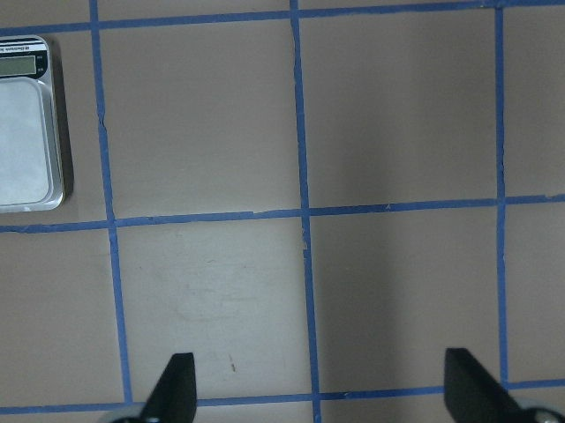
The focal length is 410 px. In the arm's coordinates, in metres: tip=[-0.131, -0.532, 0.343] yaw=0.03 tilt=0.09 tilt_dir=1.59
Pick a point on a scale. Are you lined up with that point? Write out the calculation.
Scale: at (33, 131)
Where the gripper would land: (297, 251)
Offset right in the picture ≈ -0.297 m
Offset up in the picture ≈ 0.148 m
Picture right, in the arm's axes = (cos(yaw), sin(yaw)) = (cos(0.03), sin(0.03)) = (1.000, 0.030)
Picture up, in the arm's axes = (-sin(yaw), cos(yaw)) = (-0.030, 1.000)
Move = offset right × picture right + offset up × picture up = -0.297 × (1.000, 0.030) + 0.148 × (-0.030, 1.000) = (-0.301, 0.139) m
New position = tip + move = (-0.131, -0.532) + (-0.301, 0.139) = (-0.432, -0.393) m
Distance to move = √((-0.301)² + 0.139²) = 0.332 m
Lined up (within 0.02 m)? 0.332 ≥ 0.02, so no
